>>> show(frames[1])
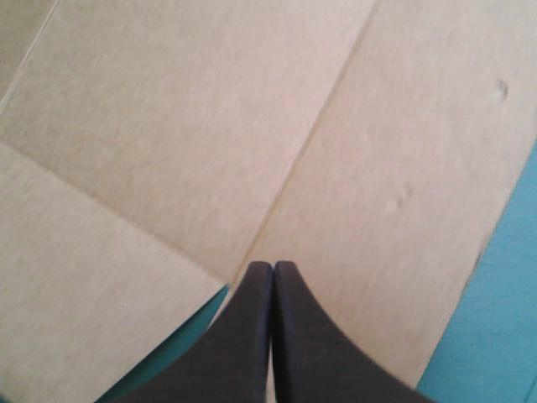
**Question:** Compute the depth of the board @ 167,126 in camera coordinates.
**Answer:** 0.247 metres.

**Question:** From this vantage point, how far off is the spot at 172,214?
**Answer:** 0.233 metres.

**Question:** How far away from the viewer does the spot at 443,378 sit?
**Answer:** 0.189 metres.

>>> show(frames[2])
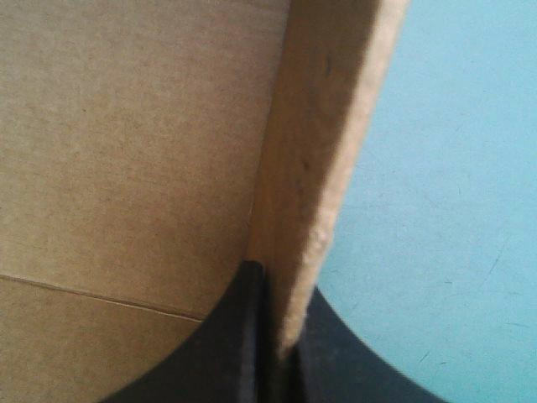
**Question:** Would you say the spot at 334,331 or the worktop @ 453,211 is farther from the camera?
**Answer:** The worktop @ 453,211.

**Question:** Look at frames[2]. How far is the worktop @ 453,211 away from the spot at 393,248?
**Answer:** 0.050 metres.

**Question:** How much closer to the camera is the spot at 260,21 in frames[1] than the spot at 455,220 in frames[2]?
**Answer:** 0.047 metres.

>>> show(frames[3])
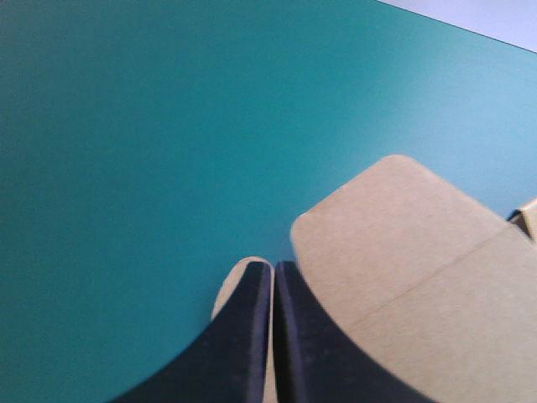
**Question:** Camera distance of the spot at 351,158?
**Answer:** 0.475 metres.

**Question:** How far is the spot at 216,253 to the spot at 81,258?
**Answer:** 0.142 metres.

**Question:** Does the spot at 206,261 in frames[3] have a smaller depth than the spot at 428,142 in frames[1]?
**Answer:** No.

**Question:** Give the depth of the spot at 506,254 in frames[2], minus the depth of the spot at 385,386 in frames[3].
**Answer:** 0.233 metres.

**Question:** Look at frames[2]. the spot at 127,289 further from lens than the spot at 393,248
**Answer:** No.

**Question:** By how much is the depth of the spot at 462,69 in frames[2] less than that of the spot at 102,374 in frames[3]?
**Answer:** 0.070 metres.

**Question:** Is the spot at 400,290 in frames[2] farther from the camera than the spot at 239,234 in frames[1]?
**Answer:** Yes.

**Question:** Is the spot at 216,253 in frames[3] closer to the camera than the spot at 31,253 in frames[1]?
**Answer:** No.

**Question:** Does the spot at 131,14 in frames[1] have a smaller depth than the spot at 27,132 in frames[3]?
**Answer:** Yes.

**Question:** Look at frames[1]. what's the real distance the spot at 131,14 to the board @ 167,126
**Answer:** 0.083 metres.

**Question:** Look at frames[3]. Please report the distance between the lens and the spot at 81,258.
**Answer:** 0.435 metres.

